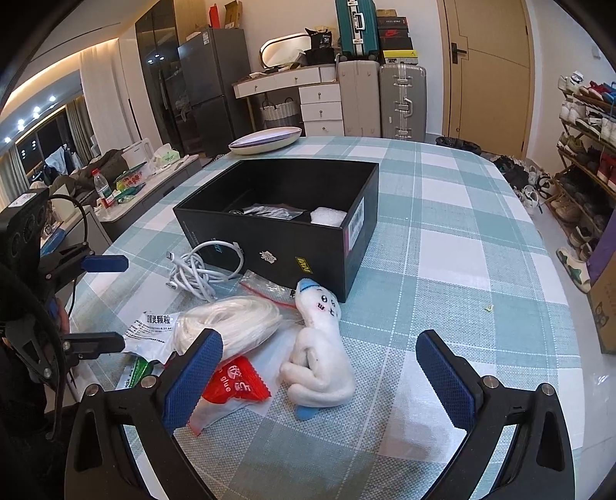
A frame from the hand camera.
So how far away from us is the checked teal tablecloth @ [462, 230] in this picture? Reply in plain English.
Measured from the camera, the checked teal tablecloth @ [462, 230] is 243mm away.
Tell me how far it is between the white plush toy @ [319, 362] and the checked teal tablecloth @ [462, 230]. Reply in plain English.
As the crow flies, the white plush toy @ [319, 362] to the checked teal tablecloth @ [462, 230] is 227mm.
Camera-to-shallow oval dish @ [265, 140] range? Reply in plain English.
The camera is separated from the shallow oval dish @ [265, 140] by 475mm.
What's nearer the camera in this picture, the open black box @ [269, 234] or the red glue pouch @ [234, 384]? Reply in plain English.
The open black box @ [269, 234] and the red glue pouch @ [234, 384] differ in depth, and the closer of them is the red glue pouch.
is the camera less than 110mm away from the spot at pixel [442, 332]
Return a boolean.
False
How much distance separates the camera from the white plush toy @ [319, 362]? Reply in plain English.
The white plush toy @ [319, 362] appears at a camera distance of 127mm.
